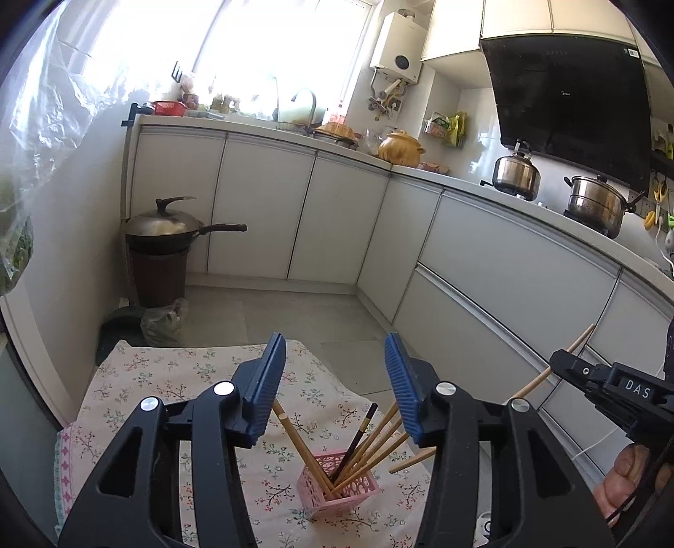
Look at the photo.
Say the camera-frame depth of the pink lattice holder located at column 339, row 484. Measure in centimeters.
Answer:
It's roughly 25.5 cm from the lens.
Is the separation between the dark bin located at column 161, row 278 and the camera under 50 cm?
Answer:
No.
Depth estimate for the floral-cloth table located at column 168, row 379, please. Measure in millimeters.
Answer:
384 mm, roughly.
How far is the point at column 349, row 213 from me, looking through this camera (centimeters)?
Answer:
127.4 cm from the camera.
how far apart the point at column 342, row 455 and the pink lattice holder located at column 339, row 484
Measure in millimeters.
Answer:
Just about 44 mm.
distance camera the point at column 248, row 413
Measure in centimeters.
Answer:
That's 7.2 cm.
